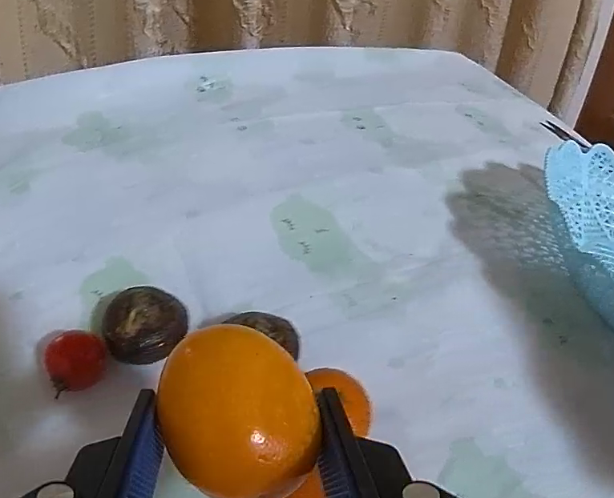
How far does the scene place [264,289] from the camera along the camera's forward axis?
10.52 inches

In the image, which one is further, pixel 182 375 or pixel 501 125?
pixel 501 125

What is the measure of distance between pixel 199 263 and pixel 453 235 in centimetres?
17.0

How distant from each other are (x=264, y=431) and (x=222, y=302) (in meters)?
0.162

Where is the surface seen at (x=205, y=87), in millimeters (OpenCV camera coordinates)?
(-91, -152, 436)

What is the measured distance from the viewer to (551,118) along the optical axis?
52.6 cm

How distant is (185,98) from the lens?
0.418m

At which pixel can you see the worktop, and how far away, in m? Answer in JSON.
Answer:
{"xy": [323, 165], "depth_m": 0.365}

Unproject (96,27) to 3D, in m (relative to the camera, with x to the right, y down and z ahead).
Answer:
(-0.270, -0.302, 0.569)

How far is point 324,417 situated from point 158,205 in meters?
0.231

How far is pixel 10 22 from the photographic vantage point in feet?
1.637

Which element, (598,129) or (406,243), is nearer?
(406,243)

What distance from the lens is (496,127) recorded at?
0.468 metres

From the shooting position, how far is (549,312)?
285mm

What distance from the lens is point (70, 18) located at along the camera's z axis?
0.559 m

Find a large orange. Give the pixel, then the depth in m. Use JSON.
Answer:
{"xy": [238, 416], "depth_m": 0.098}

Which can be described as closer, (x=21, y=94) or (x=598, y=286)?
(x=598, y=286)

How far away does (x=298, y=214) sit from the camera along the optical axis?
1.046ft

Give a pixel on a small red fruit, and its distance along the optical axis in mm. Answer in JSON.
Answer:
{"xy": [75, 360], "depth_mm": 194}

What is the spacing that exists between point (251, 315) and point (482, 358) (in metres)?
0.127
